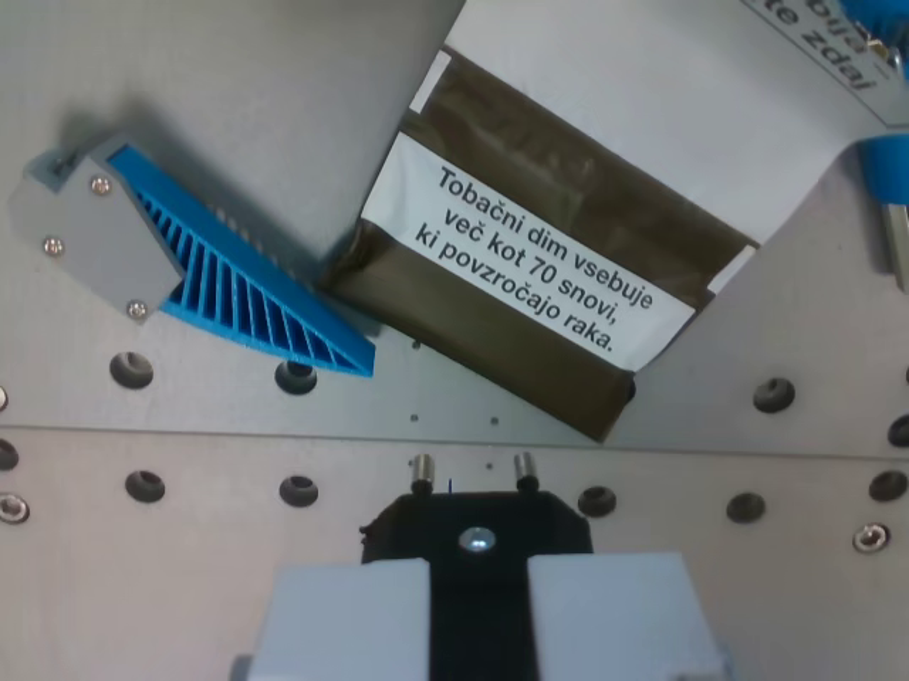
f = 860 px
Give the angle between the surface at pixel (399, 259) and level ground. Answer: about 6°
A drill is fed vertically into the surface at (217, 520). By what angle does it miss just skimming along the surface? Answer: about 90°
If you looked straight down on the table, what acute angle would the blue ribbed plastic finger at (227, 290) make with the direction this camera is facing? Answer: about 45°
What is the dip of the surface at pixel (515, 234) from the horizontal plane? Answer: about 23°
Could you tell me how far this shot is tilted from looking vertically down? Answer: about 25°
